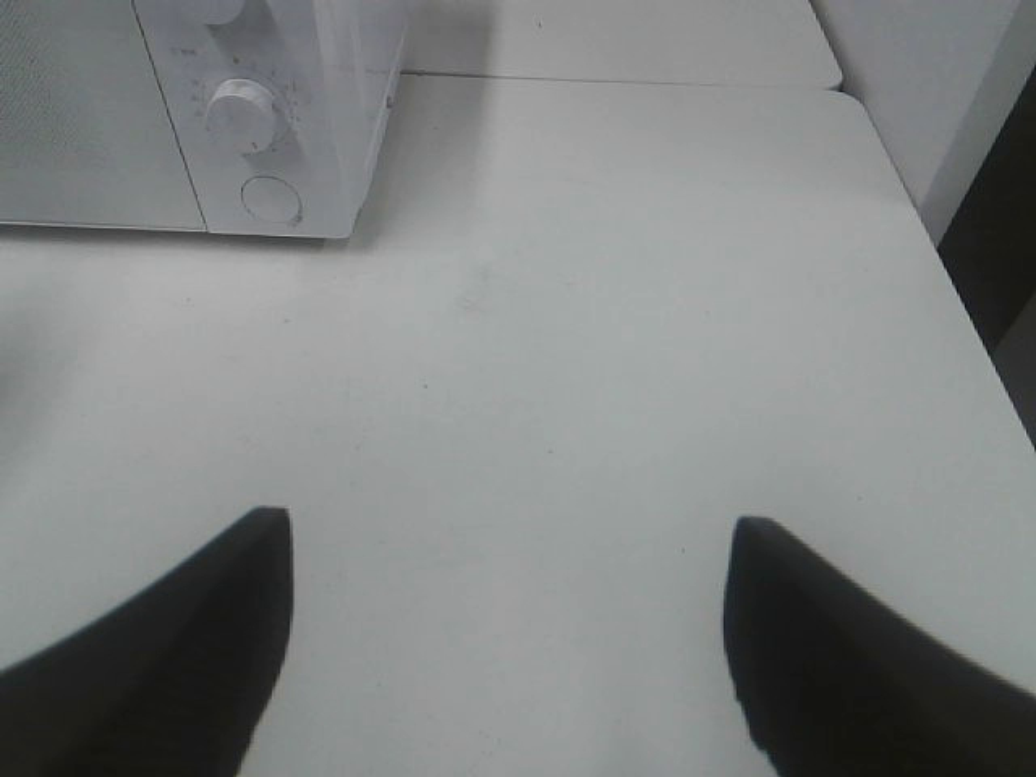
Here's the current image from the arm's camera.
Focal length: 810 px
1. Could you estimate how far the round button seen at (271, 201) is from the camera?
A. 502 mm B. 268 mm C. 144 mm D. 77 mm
A
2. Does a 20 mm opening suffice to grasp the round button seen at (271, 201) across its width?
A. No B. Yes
A
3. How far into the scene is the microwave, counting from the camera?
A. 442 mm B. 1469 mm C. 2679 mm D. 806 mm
A
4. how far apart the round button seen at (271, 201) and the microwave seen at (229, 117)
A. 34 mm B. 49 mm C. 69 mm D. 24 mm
C
